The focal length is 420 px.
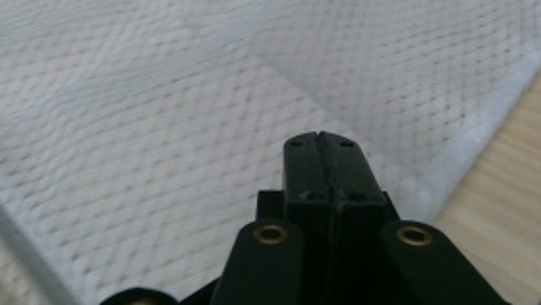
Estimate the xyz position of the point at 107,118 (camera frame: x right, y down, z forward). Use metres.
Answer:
(-0.071, -0.015, 0.183)

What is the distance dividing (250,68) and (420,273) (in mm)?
145

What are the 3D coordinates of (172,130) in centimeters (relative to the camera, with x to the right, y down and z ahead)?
(-4.1, -1.0, 17.9)

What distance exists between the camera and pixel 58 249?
157mm

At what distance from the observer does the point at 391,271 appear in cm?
6.7

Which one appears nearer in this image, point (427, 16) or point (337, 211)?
point (337, 211)

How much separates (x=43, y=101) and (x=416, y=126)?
0.164 metres

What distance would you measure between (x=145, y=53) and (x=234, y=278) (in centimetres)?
16.2

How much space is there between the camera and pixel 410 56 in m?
0.190

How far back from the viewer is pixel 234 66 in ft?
0.632

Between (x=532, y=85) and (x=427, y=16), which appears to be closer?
(x=532, y=85)

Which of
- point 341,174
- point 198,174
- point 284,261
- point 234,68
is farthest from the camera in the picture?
point 234,68

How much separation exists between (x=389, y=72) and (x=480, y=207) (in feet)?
0.226

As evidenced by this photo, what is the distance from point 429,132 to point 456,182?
23 millimetres

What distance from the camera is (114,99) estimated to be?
188 millimetres

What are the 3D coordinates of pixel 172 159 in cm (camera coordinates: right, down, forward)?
(-4.0, 0.3, 17.2)

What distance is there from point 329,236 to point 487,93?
137 mm

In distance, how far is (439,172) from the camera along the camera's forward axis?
16.3cm

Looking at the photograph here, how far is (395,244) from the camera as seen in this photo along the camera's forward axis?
69 mm

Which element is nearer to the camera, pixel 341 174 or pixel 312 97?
pixel 341 174

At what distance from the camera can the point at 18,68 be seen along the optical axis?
199 mm

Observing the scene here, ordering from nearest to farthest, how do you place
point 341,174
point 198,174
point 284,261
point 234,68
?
1. point 284,261
2. point 341,174
3. point 198,174
4. point 234,68

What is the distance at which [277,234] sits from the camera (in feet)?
0.241
